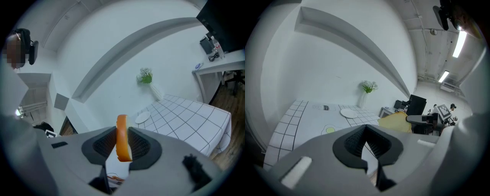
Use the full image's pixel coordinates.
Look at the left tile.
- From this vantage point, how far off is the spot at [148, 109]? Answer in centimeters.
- 56.5 centimeters
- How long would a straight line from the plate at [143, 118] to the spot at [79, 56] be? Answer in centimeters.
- 106.0 centimeters
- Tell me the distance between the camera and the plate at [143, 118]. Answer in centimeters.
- 46.9 centimeters
